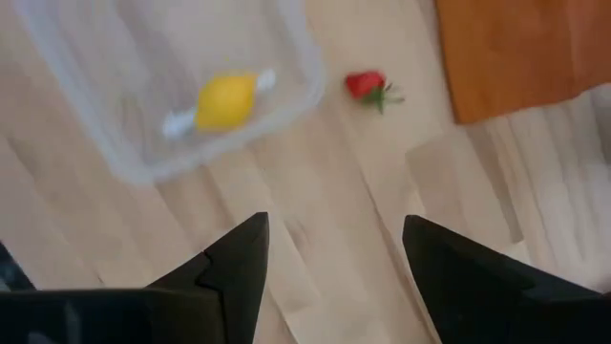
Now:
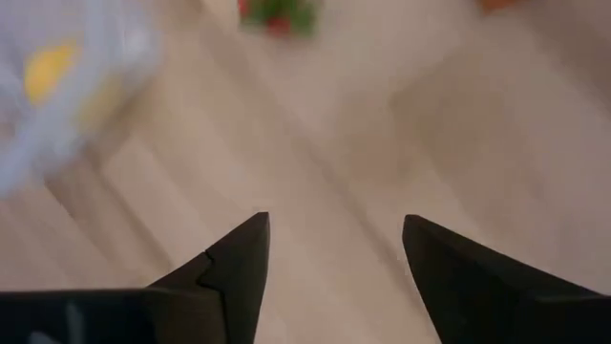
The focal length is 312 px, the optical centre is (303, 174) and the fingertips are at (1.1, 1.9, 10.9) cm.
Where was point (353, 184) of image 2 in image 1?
[379, 204]
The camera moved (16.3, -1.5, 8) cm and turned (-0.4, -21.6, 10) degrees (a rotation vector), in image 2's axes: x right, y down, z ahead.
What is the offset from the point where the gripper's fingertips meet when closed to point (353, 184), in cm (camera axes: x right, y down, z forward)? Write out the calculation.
In image 1: (379, 204)
Lens distortion: small
Corrected for the turn = (379, 204) rotated by (0.4, 21.6, -10) degrees = (528, 179)
Shift in x = 528 - 353 = 175 px
Pixels from centre = 528 - 303 = 225 px
Depth = (focal length * move right - pixels from centre * move ahead) / shift = (312 * 16.3 - 225 * 8) / 175 = (5085.6 - 1800) / 175 = 3285.6 / 175 = 18.8 cm
Right of the camera = (x - centre x) * depth / focal length = (353 - 303) * 18.8 / 312 = 3.0 cm
Down from the camera = (y - centre y) * depth / focal length = (184 - 174) * 18.8 / 312 = 0.6 cm
Offset = (right, down, depth) - fingertips = (3.0, 0.6, 18.8) - (1.1, 1.9, 10.9) = (1.9, -1.3, 7.9) cm
If I closed now, would that point be between the fingertips? no
